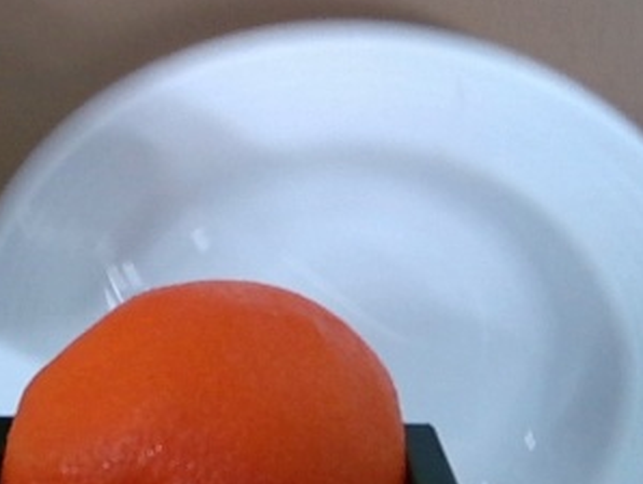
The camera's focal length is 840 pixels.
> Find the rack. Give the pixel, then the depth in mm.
not found
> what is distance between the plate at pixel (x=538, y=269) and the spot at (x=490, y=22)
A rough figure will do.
69 mm
